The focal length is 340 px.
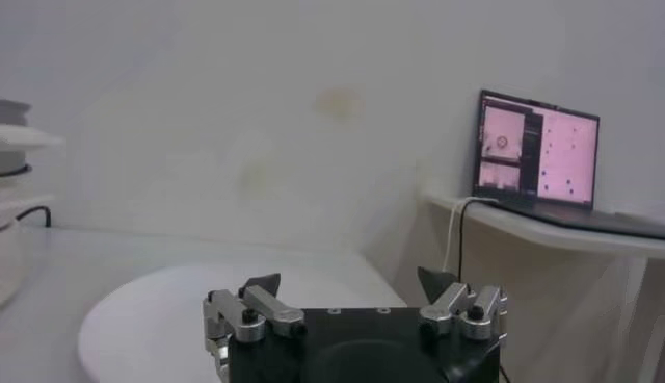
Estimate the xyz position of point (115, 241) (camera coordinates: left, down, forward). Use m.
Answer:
(0.397, 0.080, 0.615)

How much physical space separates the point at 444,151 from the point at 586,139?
389 mm

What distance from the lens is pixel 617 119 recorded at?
2.908 feet

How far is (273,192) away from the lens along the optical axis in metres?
0.720

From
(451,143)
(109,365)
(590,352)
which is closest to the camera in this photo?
(109,365)

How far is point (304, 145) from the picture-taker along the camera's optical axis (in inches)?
28.33

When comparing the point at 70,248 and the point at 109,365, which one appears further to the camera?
the point at 70,248

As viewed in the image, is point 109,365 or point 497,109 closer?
point 109,365

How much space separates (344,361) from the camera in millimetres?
130

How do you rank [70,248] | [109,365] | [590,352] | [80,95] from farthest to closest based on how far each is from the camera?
1. [590,352]
2. [80,95]
3. [70,248]
4. [109,365]

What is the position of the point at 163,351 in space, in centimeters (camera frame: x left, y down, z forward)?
(16.6, 14.8, 32.9)

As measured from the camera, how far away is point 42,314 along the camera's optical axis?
37.2 centimetres

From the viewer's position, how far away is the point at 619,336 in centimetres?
96.3

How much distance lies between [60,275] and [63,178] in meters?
0.256

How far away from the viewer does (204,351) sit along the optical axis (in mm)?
342

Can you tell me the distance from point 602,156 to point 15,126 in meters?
1.163

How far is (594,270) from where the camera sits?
904 millimetres

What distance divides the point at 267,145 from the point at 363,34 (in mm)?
304

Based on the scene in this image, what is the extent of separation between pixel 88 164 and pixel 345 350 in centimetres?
69.8

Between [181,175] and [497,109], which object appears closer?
[181,175]

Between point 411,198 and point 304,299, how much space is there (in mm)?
398

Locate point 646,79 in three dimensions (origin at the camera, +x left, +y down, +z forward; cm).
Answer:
(-81.5, -30.8, 88.7)

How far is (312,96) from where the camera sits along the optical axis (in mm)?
708
